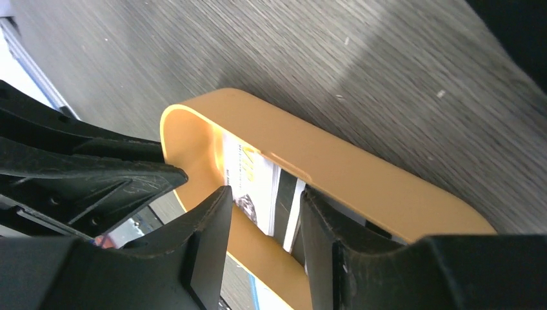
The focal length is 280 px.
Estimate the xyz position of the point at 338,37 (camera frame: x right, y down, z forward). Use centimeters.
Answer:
(2.9, -5.1, 11.8)

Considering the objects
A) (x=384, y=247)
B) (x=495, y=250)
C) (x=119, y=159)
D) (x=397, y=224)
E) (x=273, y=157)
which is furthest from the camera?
(x=119, y=159)

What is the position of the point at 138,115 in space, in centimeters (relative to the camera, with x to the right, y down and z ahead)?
(-13.8, -4.5, 29.1)

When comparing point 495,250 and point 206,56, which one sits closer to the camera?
point 495,250

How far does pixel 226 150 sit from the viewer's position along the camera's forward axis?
19.2 centimetres

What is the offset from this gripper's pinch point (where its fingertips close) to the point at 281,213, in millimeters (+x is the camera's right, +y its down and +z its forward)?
(10, 16, 24)

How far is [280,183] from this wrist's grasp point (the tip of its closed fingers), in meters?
0.016

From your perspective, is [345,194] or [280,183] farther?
[280,183]

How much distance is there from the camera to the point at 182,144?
18.6 centimetres

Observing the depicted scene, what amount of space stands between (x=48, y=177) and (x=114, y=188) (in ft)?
0.116

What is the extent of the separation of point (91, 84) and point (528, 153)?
1.338 ft

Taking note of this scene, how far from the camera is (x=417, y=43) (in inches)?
3.94

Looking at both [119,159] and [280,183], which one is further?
[119,159]

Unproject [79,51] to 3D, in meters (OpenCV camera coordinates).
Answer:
(-0.223, -0.125, 0.321)

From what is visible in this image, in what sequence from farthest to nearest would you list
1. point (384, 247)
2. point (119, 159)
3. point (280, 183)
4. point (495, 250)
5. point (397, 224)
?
point (119, 159), point (280, 183), point (397, 224), point (384, 247), point (495, 250)

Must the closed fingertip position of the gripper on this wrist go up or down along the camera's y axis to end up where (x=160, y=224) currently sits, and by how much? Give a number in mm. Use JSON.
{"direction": "down", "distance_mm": 81}

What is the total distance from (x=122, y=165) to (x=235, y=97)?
8.5cm

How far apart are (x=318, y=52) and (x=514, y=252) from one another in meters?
0.112

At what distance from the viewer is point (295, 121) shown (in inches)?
5.45

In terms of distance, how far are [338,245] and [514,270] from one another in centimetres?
4.3

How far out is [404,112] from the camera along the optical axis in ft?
0.375

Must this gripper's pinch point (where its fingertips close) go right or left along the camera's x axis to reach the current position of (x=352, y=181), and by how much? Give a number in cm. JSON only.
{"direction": "right", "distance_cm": 3.5}

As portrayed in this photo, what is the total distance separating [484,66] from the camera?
9.0 centimetres

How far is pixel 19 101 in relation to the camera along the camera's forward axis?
16.8cm

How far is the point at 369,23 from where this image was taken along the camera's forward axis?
10.8cm

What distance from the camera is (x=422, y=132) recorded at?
113 mm

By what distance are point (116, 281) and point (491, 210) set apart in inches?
5.09
